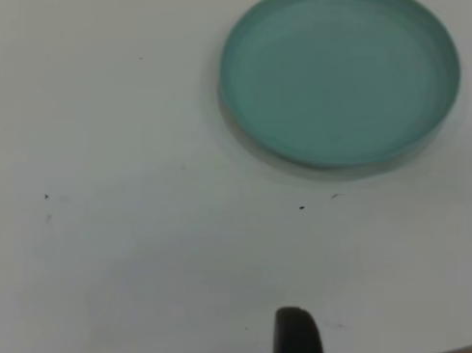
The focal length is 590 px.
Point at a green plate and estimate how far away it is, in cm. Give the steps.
Location: (340, 72)
Edge pixels: (220, 73), (459, 73)
Apparent size = 459 - 220 = 239 px
Physical size: about 20.4 cm
Depth = focal length * physical size / apparent size = 590 * 20.4 / 239 = 50.4 cm
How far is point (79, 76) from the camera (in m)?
0.554
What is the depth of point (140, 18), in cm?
57.9
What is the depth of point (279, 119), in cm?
50.8
